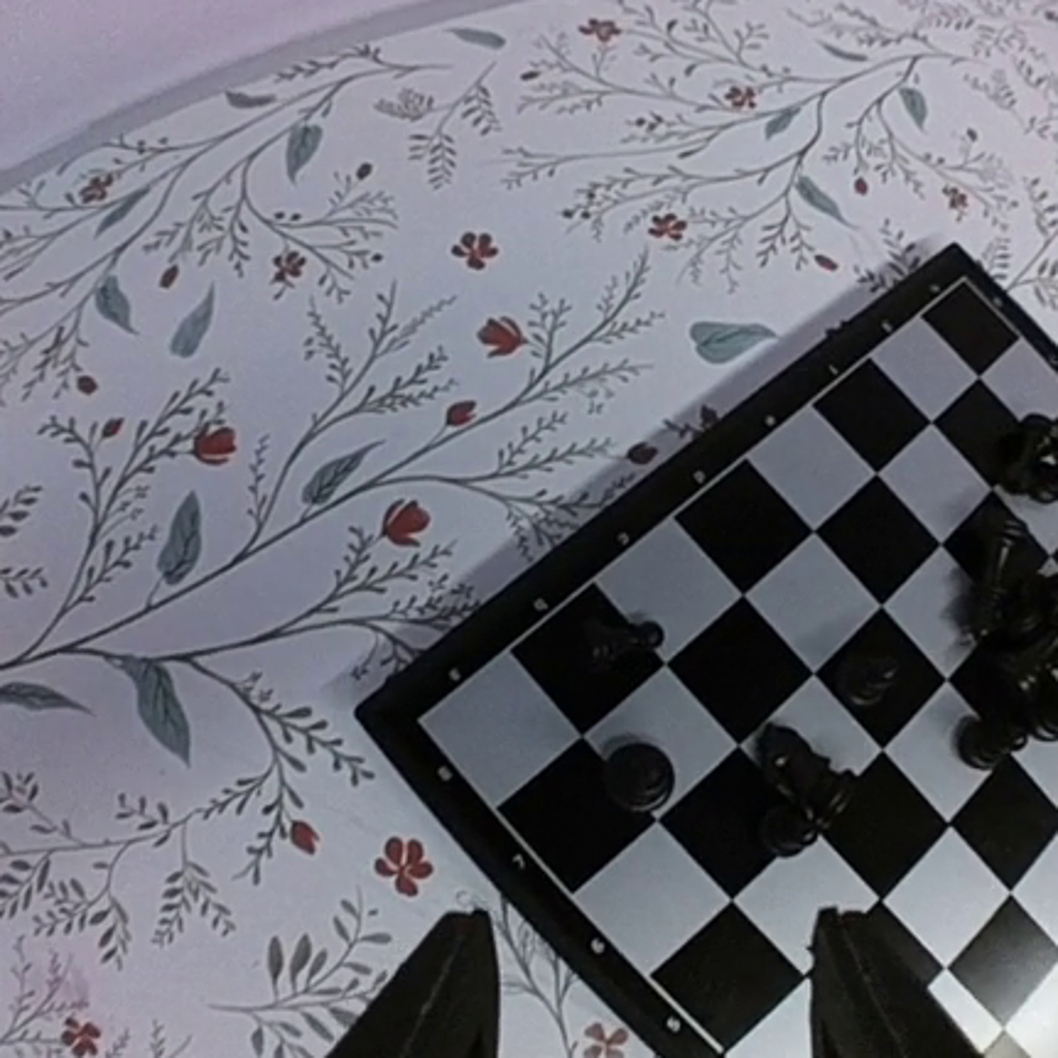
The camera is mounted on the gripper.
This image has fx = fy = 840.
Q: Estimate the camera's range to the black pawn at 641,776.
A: Depth: 0.221 meters.
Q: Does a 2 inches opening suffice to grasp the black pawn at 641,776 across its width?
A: yes
